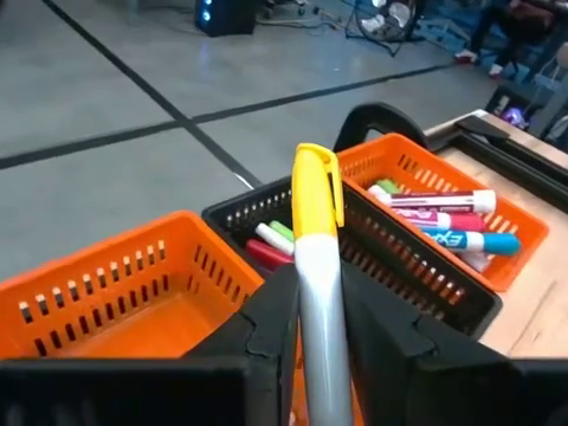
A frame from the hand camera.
Q: Measure how much further back the orange bin @ (94, 301) is relative to the yellow-capped marker @ (317, 272). A rough figure will do. Tell me briefly.
A: Just about 98 mm.
Q: Point (194, 299) — depth? A rough figure will do. Tell me briefly.
A: Roughly 233 mm from the viewpoint.
Q: I want the one farther from the camera, point (256, 34) or point (28, 19). Answer in a sentence.
A: Point (256, 34) is more distant.
Q: What's the 3D distance the orange bin @ (94, 301) to point (28, 19)? A rough figure will do. Tell me briefly.
A: Approximately 3229 mm.
Q: Tell me how far into the scene point (294, 25) sits, measured from the camera. A rough figure will do. Tell me briefly.
A: Close to 3859 mm.
Q: Determine whether point (459, 334) or point (108, 296) is closer to the camera. Answer in a sentence.
A: Point (459, 334) is nearer.
Q: Say the depth of point (346, 51). A rough figure will do. Tell me briefly.
A: Approximately 3591 mm.
Q: Please give distance of point (459, 334) from the yellow-capped marker @ (317, 272). A rough figure will do. Tell me briefly.
A: approx 40 mm
